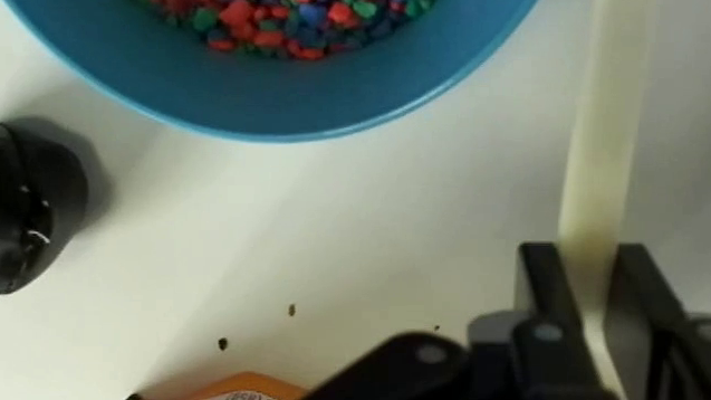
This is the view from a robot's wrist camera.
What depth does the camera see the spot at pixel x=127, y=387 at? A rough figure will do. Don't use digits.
three hundred forty-one millimetres

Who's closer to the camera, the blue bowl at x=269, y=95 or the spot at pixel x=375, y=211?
the blue bowl at x=269, y=95

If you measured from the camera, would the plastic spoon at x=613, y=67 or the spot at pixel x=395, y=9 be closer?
the plastic spoon at x=613, y=67

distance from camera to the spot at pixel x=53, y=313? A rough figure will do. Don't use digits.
three hundred thirty-seven millimetres

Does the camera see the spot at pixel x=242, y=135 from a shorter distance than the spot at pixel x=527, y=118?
yep

